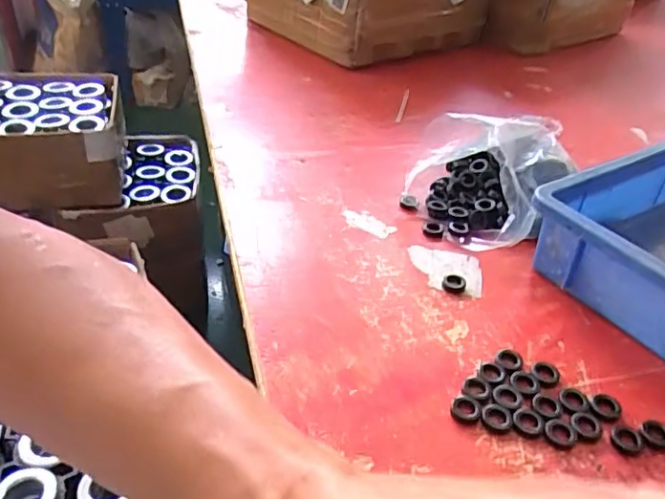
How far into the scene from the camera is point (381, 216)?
595 mm

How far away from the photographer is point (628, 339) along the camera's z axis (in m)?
0.47

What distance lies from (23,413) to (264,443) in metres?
0.13

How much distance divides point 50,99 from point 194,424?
1.40 meters

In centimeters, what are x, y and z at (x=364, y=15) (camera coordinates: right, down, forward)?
(4.8, -35.3, 88.9)

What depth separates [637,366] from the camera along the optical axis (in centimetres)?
44.9

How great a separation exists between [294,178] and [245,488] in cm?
50.6

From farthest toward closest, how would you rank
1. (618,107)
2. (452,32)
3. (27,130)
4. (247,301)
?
(27,130), (452,32), (618,107), (247,301)

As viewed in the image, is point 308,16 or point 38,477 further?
point 308,16

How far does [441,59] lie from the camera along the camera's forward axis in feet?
3.17

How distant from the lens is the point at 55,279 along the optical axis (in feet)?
0.78

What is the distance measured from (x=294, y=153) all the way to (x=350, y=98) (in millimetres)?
180

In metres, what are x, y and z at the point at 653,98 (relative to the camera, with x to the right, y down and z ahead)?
(0.518, -0.243, 0.950)

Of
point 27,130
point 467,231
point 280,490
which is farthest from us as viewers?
point 27,130

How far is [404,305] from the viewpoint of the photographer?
0.49m

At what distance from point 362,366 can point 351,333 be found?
3.1 centimetres

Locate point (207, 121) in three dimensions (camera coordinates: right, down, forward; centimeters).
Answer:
(-16.1, -16.4, 75.7)

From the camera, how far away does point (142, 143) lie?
1.59 meters

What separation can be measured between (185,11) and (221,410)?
1311mm

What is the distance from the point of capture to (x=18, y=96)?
1.39 meters

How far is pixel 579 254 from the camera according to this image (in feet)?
1.56

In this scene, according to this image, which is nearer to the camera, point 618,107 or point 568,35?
point 618,107

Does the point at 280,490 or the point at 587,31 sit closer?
the point at 280,490
